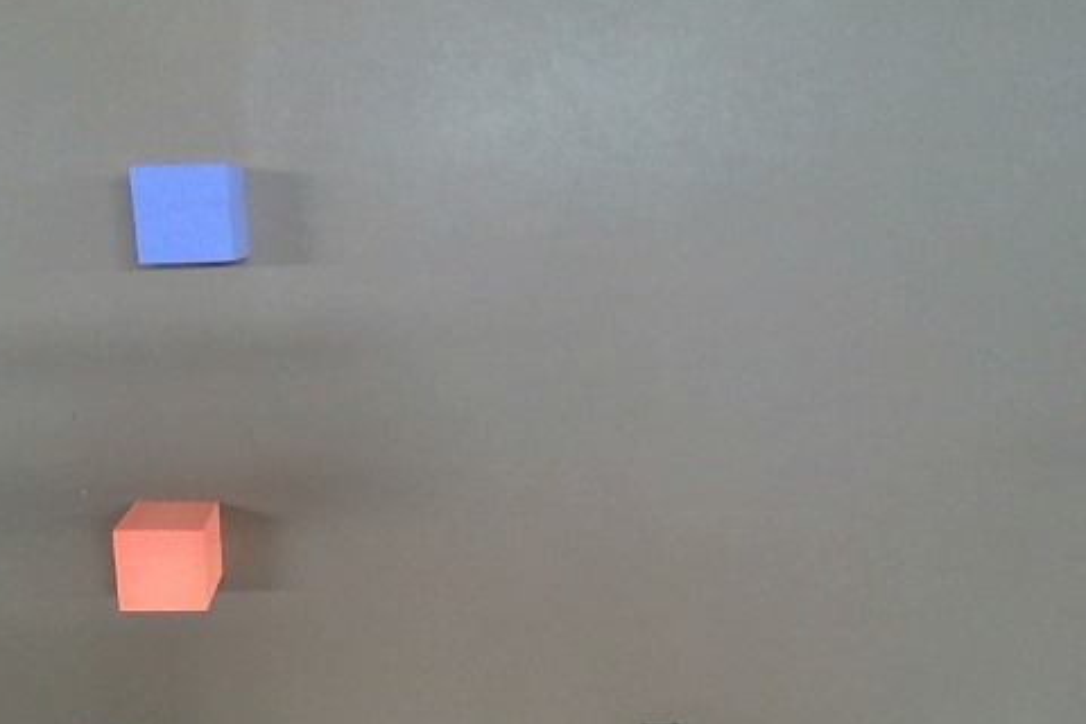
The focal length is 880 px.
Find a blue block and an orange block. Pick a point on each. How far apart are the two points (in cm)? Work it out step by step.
Blue block: at (191, 216), depth ≈ 54.3 cm
Orange block: at (166, 544), depth ≈ 59.7 cm
Offset in the image plane ≈ 21.4 cm
Depth offset = 59.7 − 54.3 = 5.4 cm
Distance = √(offset in the image plane² + depth offset²) = √(21.4² + 5.4²) = 22.1 cm
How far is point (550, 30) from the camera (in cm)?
57.5
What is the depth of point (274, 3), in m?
0.565
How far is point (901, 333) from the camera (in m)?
0.636
